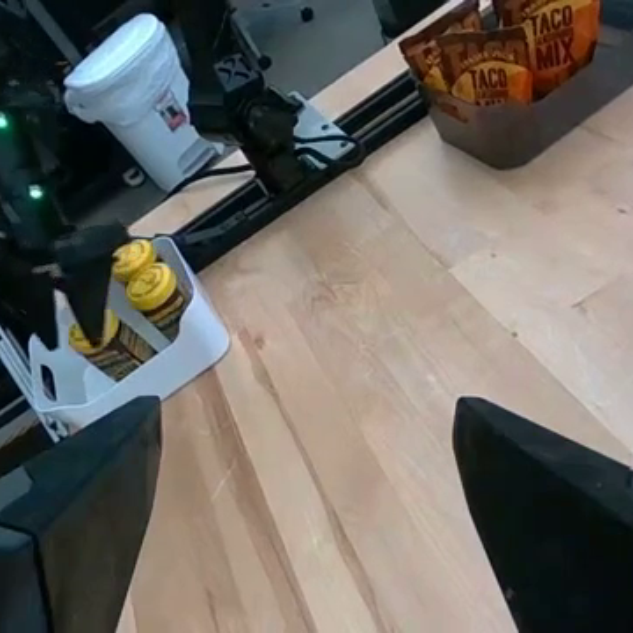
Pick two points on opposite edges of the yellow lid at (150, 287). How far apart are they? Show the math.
Real size: about 4.9 cm
Endpoints: (133, 305), (170, 268)
Size in the image = sqrt((170 - 133)^2 + (305 - 268)^2) = 52 px
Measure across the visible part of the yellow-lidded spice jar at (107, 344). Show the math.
Real size: about 4.9 cm
Endpoints: (92, 362), (126, 324)
Size in the image = sqrt((126 - 92)^2 + (362 - 324)^2) = 51 px
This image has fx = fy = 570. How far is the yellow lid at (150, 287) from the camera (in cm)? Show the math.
Depth = focal length * real size / size in the image = 570 * 4.9 / 52 = 53.7 cm
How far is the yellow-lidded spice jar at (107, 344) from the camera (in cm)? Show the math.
Depth = focal length * real size / size in the image = 570 * 4.9 / 51 = 54.8 cm
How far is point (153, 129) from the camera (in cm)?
234.1
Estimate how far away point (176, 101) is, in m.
2.32
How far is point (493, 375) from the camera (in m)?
0.43
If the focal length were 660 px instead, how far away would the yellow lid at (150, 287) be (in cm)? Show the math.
Depth = focal length * real size / size in the image = 660 * 4.9 / 52 = 62.2 cm
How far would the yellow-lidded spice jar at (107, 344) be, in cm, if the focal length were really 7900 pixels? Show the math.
Depth = focal length * real size / size in the image = 7900 * 4.9 / 51 = 759.0 cm
